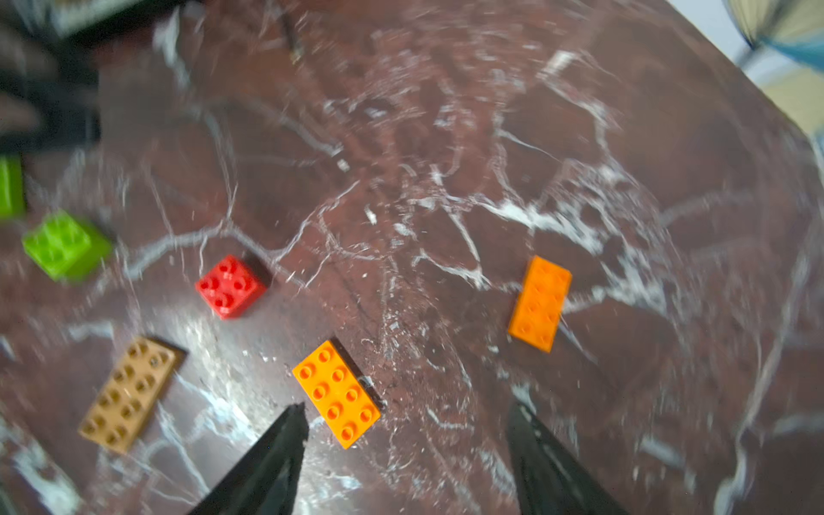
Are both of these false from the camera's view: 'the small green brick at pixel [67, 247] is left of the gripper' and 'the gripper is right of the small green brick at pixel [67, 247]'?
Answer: No.
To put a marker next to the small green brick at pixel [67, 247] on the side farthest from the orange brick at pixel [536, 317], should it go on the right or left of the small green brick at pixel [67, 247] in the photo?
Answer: Left.
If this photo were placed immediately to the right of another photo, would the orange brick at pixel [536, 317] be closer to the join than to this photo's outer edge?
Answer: No.
